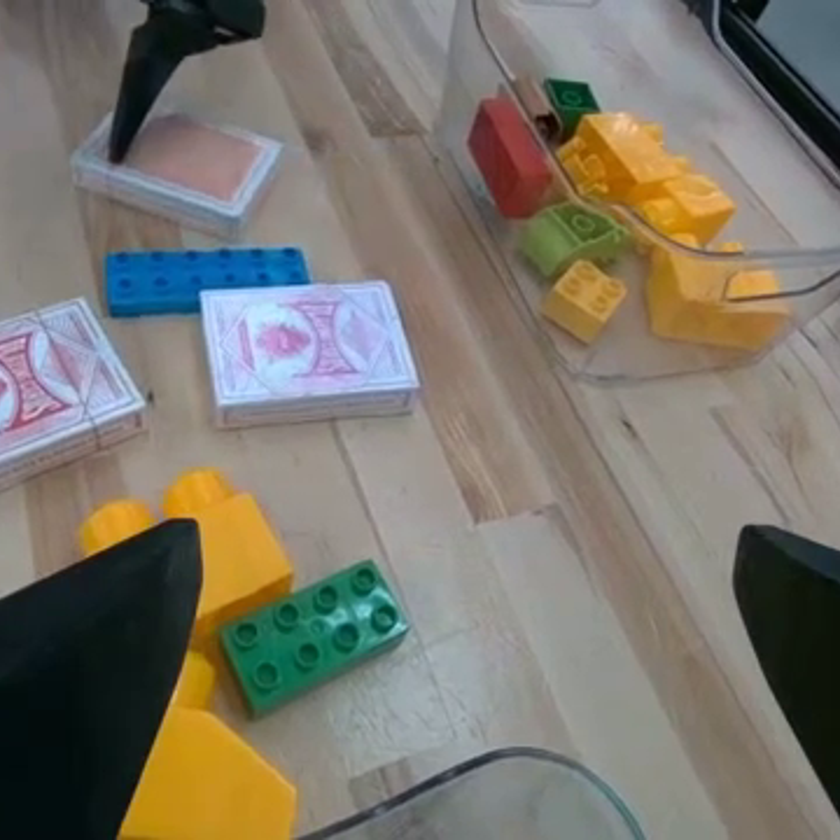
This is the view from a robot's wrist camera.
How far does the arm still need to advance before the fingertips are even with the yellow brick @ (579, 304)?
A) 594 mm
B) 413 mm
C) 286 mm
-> C)
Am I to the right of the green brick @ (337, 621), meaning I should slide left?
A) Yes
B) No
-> A)
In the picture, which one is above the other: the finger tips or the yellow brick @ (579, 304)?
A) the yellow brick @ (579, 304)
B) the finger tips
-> A)
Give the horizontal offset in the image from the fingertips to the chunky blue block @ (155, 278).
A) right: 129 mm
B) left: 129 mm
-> B)
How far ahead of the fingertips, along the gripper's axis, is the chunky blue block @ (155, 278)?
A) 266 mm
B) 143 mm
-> A)
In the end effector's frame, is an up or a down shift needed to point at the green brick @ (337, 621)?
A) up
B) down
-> B)
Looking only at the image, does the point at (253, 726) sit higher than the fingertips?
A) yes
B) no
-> B)
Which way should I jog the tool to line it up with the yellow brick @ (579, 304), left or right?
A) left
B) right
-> B)
